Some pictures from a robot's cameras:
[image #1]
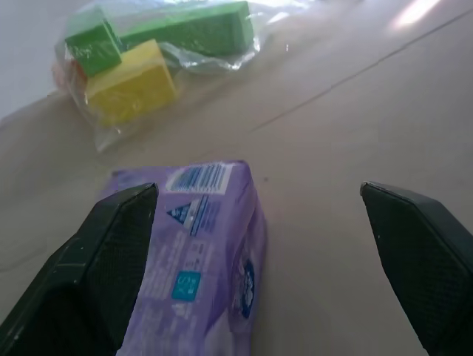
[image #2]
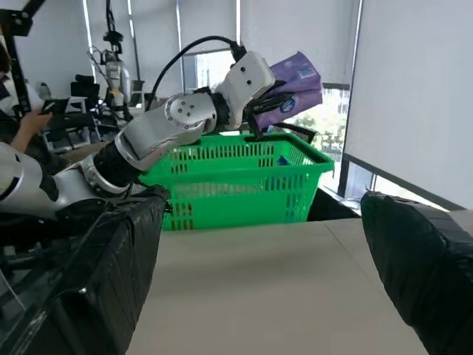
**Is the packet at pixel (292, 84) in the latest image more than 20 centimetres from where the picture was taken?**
yes

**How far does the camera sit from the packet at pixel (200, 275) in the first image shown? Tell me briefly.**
The depth is 12.3 centimetres.

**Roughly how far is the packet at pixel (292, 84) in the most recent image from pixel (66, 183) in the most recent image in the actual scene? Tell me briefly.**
Best guess: 31.6 centimetres.

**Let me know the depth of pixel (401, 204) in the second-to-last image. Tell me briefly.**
Looks like 7.7 centimetres.

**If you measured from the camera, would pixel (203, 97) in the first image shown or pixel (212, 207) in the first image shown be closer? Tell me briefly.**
Pixel (212, 207) in the first image shown is the nearer one.

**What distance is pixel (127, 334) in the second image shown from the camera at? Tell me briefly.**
6.8 centimetres, roughly.

